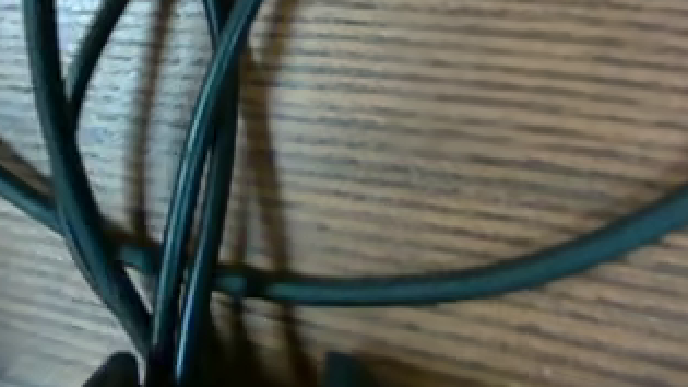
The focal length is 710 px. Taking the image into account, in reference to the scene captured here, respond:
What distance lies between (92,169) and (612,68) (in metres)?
0.076

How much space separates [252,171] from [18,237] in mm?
44

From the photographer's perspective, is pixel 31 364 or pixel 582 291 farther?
pixel 31 364

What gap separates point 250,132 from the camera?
103 mm

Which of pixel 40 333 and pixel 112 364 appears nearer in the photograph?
pixel 112 364

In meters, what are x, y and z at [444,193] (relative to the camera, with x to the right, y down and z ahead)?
(0.013, 0.000, 0.098)

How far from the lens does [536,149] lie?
0.310 feet

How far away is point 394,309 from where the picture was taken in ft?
0.331

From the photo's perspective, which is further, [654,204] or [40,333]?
[40,333]

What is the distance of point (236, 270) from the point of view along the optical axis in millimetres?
105

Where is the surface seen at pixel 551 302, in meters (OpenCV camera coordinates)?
(0.026, 0.014, 0.096)

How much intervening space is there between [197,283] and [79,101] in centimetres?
3.6

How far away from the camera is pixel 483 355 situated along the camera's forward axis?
99mm

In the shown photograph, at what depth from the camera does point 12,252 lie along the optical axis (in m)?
0.115

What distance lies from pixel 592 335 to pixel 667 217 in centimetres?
1.7

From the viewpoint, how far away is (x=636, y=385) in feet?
0.312

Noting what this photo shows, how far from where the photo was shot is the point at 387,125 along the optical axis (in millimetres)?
98

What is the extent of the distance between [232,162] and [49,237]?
36 mm

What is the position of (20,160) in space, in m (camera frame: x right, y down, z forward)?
(-0.054, -0.005, 0.113)

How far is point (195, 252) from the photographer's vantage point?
0.101 m
